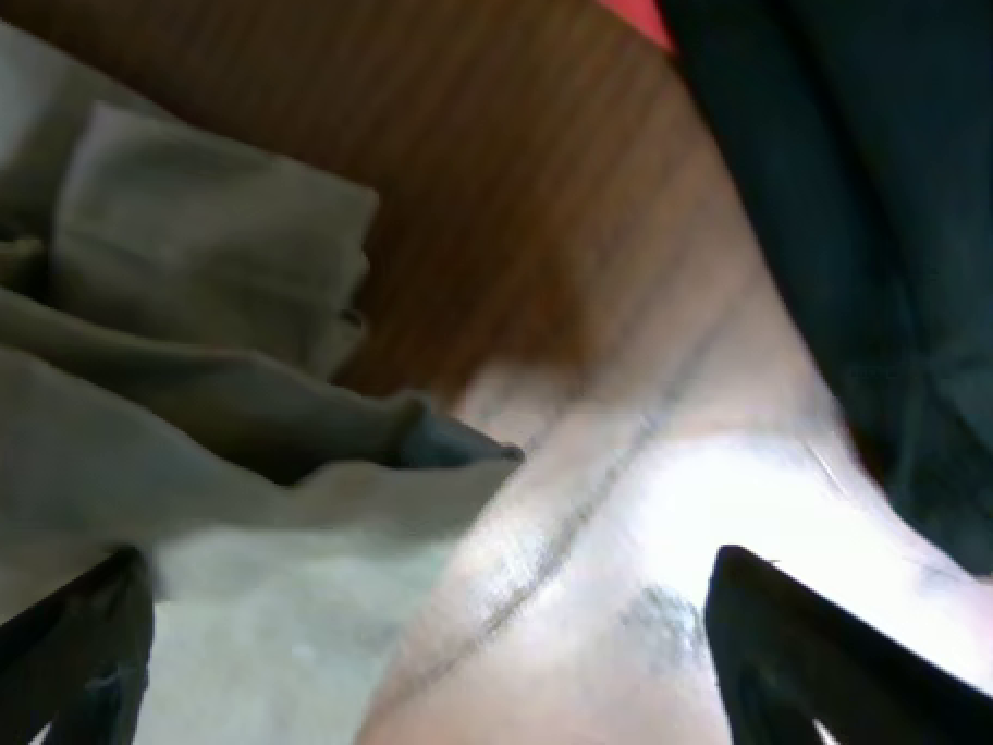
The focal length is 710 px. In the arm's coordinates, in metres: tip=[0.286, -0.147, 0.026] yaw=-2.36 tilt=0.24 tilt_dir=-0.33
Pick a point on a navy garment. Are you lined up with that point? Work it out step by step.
Navy garment: pixel (913, 81)
Going straight down, the gripper lands at: (427, 587)
Offset right in the image ≈ 0.063 m
Offset up in the image ≈ 0.070 m
Image right, in the arm's axes = (cos(yaw), sin(yaw)) = (cos(-2.36), sin(-2.36)) = (-0.710, -0.704)
Image up, in the arm's axes = (-sin(yaw), cos(yaw)) = (0.704, -0.710)
Move = offset right × image right + offset up × image up = 0.063 × (-0.710, -0.704) + 0.070 × (0.704, -0.710) = (0.005, -0.094) m
Target = tip + move = (0.286, -0.147) + (0.005, -0.094) = (0.291, -0.241) m
Length of the move = √(0.005² + (-0.094)²) = 0.094 m
Lined up (within 0.02 m)? 0.094 ≥ 0.02, so no
